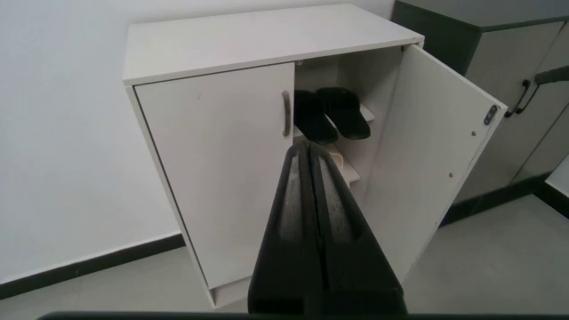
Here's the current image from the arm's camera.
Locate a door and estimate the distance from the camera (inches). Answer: (436, 152), 24.4in
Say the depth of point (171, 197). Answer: Around 24.6in
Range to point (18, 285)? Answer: Around 42.2in
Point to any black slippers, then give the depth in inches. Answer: (333, 113), 32.0in
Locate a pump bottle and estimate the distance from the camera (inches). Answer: The camera can't see the pump bottle from here.
